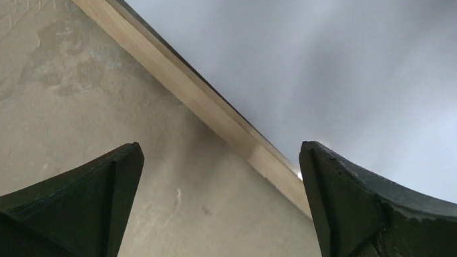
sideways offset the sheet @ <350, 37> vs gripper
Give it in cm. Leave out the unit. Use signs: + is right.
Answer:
+9.2
